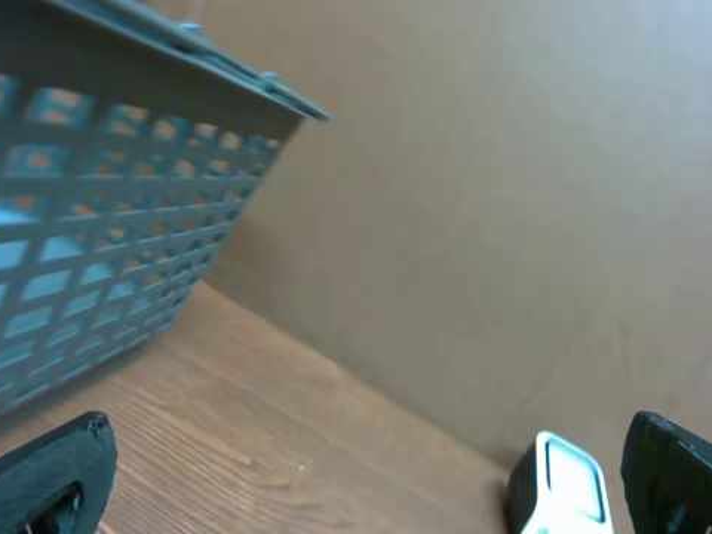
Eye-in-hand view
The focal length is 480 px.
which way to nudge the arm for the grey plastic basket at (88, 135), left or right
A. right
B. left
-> B.
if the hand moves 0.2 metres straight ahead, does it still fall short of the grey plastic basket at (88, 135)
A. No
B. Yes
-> A.
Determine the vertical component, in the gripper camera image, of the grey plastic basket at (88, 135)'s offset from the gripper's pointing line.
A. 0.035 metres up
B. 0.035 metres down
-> A.
